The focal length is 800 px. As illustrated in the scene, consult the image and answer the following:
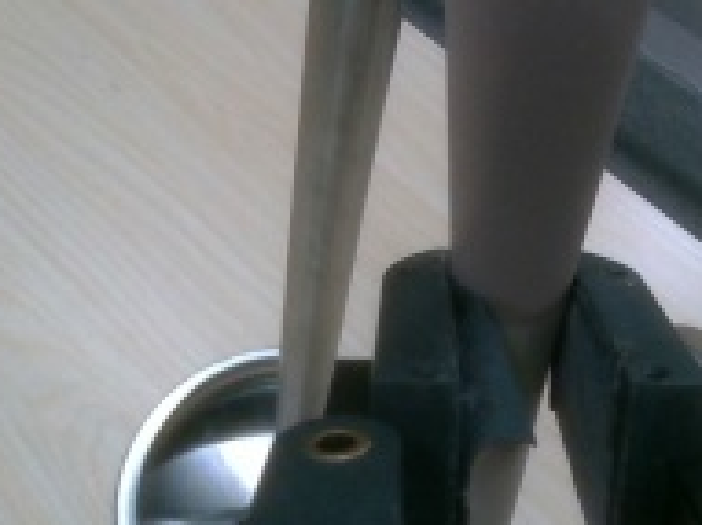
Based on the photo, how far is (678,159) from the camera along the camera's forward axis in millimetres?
1531

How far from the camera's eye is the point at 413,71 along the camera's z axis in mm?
546

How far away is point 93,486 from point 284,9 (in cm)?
35.1

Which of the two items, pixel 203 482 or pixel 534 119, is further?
pixel 203 482

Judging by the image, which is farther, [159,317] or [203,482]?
[159,317]

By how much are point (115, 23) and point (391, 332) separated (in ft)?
1.629

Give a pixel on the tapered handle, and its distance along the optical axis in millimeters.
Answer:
(545, 78), 72 millimeters

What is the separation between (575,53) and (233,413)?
0.332 meters

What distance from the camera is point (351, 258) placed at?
20.9cm

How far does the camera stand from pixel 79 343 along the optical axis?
0.397 meters

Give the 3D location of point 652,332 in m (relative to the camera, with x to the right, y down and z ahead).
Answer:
(0.033, 0.008, 0.084)

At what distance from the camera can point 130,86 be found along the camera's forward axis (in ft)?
1.645

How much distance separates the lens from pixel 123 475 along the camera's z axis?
358 millimetres

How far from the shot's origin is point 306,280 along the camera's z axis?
21.3 cm

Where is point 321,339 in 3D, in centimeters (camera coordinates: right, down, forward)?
(-0.8, 2.2, 23.0)

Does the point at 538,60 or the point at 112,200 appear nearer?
the point at 538,60

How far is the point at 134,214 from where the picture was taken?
0.445m

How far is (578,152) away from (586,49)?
0.039ft
